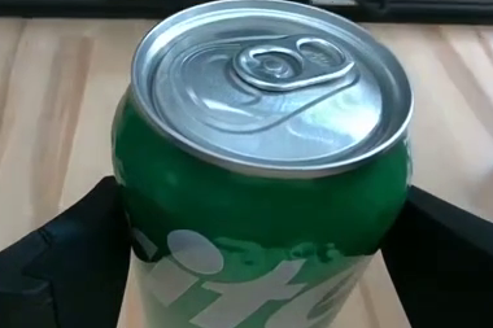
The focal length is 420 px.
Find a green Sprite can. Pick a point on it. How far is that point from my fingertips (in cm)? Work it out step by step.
Where the fingertips would meet: at (267, 200), depth: about 10.9 cm
Green Sprite can: at (262, 162), depth: about 6.6 cm
Ahead = object depth - fingertip depth = 6.6 - 10.9 = -4.3 cm
Right of the fingertips: about -0.5 cm
Down from the fingertips: about -1.3 cm
Straight-line distance = sqrt(ahead^2 + right^2 + down^2) = sqrt((-4.3)^2 + (-0.5)^2 + (-1.3)^2) = 4.5 cm
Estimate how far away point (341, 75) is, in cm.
8.2
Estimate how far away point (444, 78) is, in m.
0.386
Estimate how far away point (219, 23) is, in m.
0.091
